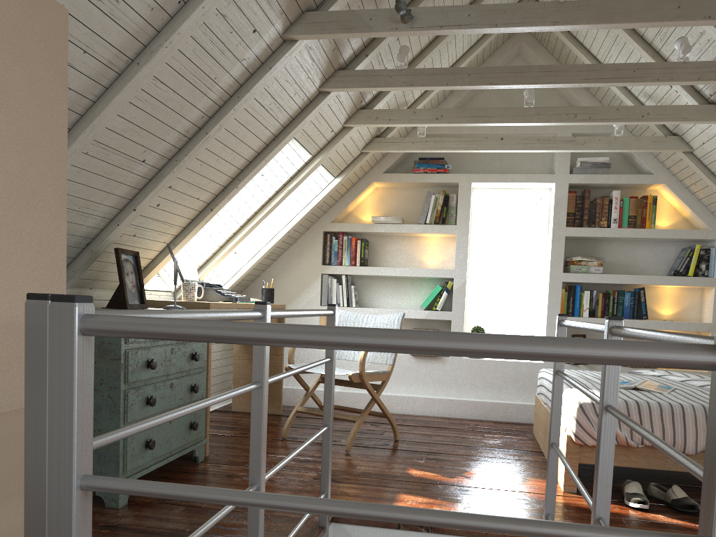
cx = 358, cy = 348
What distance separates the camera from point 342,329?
0.59 metres

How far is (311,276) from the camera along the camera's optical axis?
192 inches

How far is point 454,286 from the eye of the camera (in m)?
4.67

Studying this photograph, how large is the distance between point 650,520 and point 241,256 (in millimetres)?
3130

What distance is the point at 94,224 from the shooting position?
2.60 metres

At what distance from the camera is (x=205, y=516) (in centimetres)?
234

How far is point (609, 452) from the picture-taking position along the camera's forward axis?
4.41 feet

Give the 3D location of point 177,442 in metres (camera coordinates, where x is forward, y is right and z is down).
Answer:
(2.82, -0.83, 0.43)

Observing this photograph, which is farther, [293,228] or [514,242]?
[514,242]

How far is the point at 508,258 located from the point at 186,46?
3.38m

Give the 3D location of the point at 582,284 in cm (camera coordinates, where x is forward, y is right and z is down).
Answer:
(470, 171, -49)

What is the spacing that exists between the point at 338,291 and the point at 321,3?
257 centimetres

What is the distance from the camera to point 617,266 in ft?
15.2

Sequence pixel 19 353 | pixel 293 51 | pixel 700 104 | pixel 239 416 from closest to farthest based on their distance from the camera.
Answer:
pixel 19 353
pixel 293 51
pixel 700 104
pixel 239 416

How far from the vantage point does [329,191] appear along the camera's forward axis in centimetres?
432

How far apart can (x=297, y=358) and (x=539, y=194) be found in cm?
227

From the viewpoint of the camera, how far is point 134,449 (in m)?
2.45

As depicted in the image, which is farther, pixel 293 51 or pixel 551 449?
pixel 293 51

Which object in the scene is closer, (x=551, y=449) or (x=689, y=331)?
(x=551, y=449)

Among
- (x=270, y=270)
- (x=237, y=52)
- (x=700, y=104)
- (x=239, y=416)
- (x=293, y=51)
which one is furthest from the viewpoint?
(x=270, y=270)

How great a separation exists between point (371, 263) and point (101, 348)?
9.60 feet

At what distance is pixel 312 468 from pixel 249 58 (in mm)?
1870

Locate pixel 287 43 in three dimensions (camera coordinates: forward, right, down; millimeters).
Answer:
(2480, -286, -1229)
